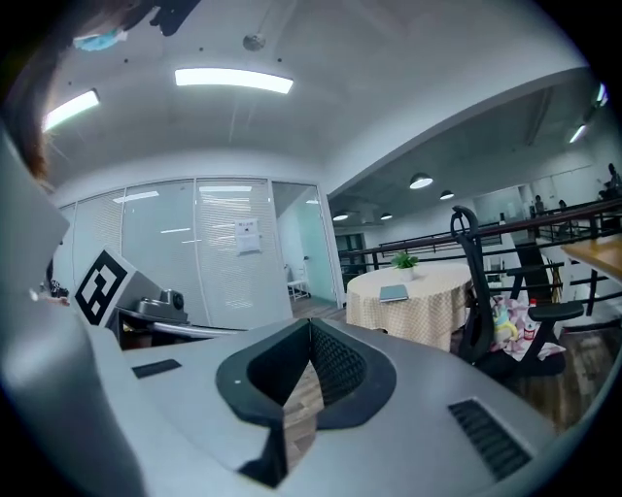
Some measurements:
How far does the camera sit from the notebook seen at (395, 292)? 2.4 feet
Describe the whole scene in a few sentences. The gripper's grey body and dark jaws fill the lower part of the view, with a black-and-white square marker to the left. Beyond it are glass partitions with a sheet of paper on one panel, and a cloth-covered round table holding a green plant and a flat book-like item. A black office chair with colorful items on its seat stands to the right, and bright lights hang overhead.
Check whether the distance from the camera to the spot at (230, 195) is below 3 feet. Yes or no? no
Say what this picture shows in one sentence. A wide-angle view from a gripper shows an office-like room with glass partitions, a round table covered by a cloth, and a black office chair.
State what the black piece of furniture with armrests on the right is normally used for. It is normally used for sitting on, such as while working at a desk.
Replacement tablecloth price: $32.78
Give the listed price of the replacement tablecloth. $32.78
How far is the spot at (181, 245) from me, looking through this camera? 4.9 feet
